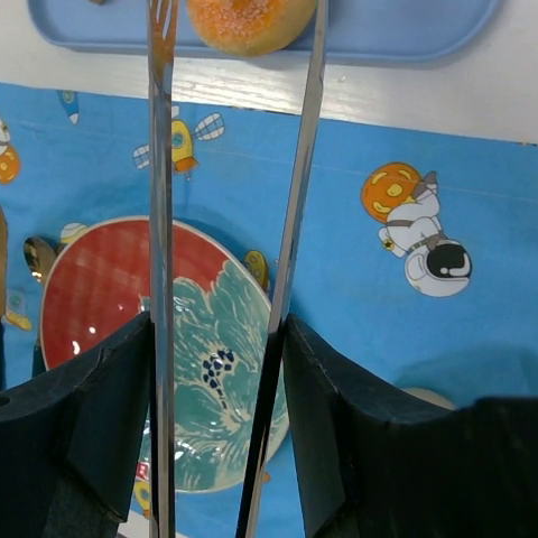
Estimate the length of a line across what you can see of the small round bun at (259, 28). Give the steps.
Actual size ≈ 6.2 cm
Endpoints: (194, 28), (304, 28)
Size in pixels = 304 − 194 = 110 px
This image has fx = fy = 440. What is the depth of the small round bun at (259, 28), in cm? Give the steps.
Depth = focal length × actual size / size in pixels = 440 × 6.2 / 110 = 24.8 cm
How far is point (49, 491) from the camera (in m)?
0.066
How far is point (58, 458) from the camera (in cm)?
6.8
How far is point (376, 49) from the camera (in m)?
0.245
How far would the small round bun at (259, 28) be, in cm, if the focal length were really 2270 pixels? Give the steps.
Depth = focal length × actual size / size in pixels = 2270 × 6.2 / 110 = 127.9 cm
